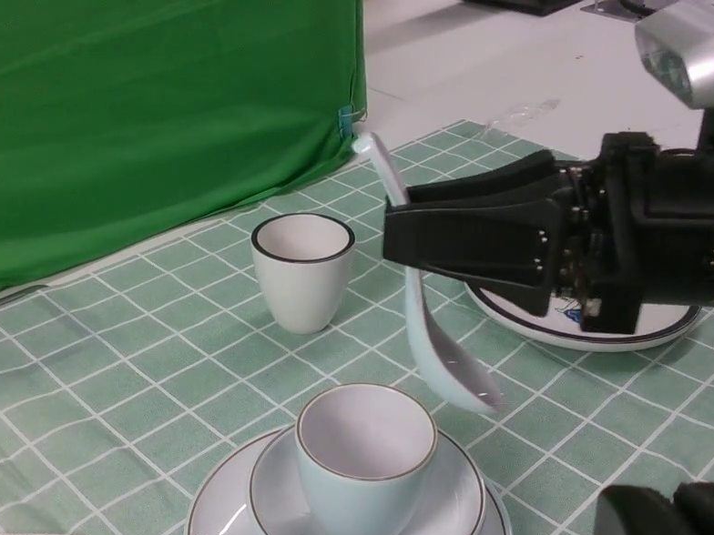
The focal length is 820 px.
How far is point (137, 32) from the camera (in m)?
0.674
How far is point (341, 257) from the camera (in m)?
0.590
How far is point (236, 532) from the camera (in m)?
0.462
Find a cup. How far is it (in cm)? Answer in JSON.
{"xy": [365, 430], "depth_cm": 45.3}
